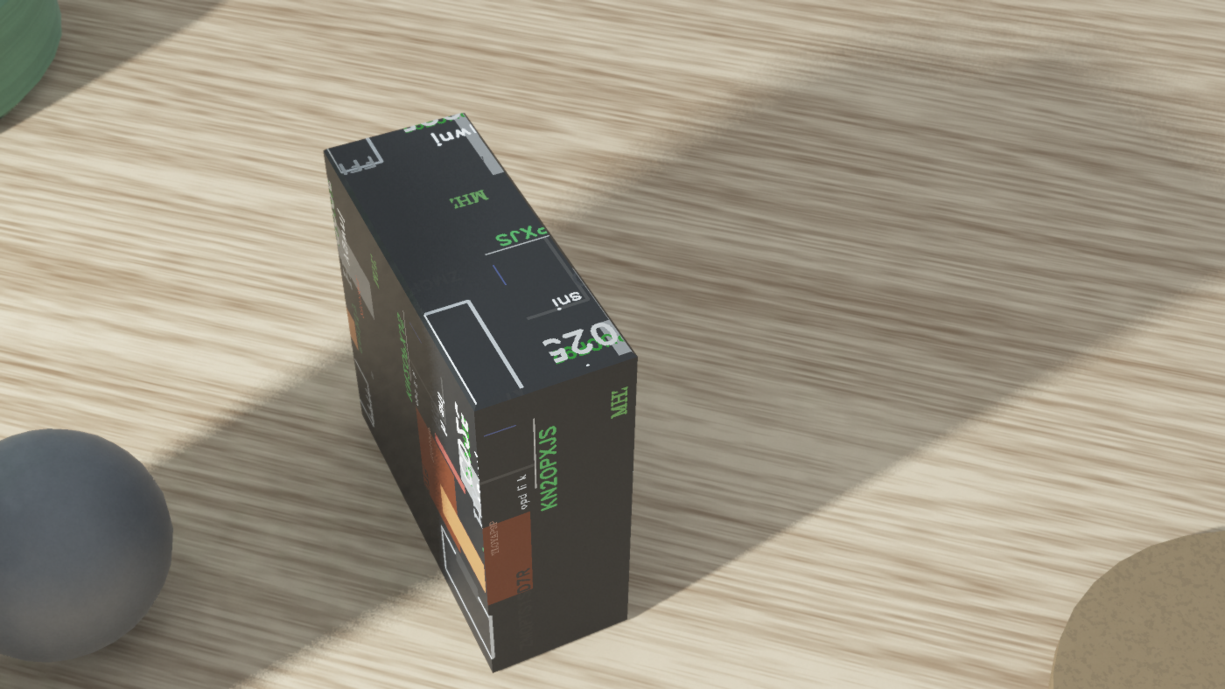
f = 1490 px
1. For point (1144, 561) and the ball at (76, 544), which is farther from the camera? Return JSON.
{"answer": "point (1144, 561)"}
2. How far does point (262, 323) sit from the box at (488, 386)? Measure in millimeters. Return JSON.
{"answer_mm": 133}
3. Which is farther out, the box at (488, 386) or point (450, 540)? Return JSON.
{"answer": "point (450, 540)"}
